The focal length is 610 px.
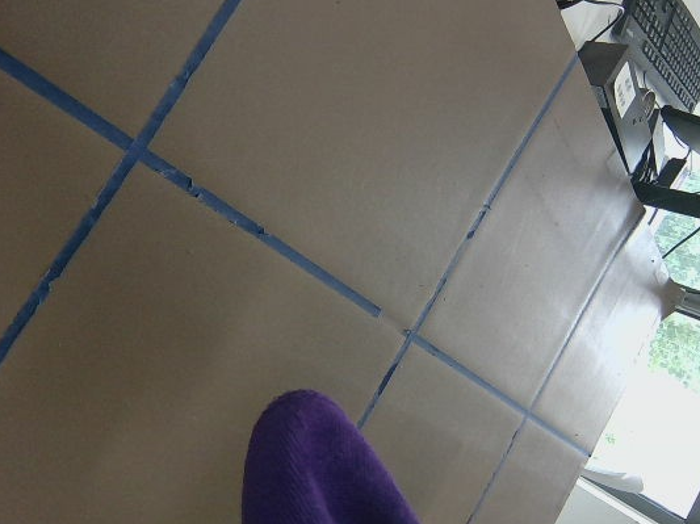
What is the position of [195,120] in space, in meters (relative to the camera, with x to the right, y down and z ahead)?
(-0.109, -0.100, 0.430)

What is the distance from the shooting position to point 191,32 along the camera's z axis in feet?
1.332

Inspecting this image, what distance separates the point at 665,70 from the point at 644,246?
33.4cm

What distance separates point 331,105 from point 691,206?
82.1cm

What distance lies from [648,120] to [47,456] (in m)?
1.050

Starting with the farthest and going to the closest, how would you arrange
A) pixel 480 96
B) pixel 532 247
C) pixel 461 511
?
pixel 461 511
pixel 532 247
pixel 480 96

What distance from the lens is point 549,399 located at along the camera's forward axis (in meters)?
1.040

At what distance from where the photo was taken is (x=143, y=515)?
520 mm

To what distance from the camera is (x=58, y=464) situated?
449mm

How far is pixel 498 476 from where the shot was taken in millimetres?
999

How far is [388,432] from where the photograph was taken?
0.733 m

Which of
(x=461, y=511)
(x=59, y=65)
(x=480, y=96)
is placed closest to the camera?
(x=59, y=65)

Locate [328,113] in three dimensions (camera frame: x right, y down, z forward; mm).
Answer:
(-18, -125, 510)

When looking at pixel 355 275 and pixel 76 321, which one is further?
pixel 355 275

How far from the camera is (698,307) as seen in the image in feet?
4.453

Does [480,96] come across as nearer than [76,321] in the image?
No

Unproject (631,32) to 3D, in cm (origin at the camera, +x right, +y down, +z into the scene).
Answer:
(46.4, -37.9, 99.3)

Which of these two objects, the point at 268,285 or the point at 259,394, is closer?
the point at 268,285

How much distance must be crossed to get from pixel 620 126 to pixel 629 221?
6.56 inches

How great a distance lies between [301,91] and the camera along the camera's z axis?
48.3 cm

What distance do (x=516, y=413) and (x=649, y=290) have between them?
451 mm

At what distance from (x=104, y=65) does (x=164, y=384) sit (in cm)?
24.6

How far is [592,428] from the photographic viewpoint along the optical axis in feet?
4.092
